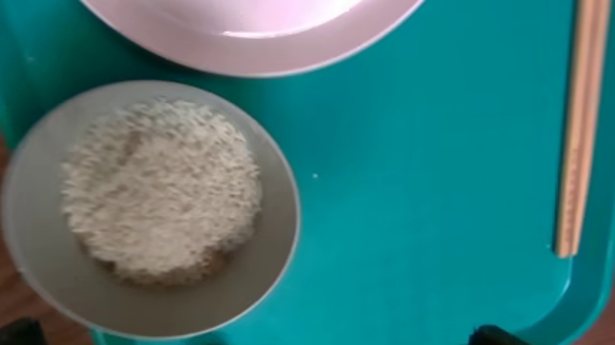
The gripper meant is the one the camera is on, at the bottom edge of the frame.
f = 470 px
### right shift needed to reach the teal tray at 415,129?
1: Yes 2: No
1: Yes

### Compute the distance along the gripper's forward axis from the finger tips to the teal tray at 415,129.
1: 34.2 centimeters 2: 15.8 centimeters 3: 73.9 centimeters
2: 15.8 centimeters

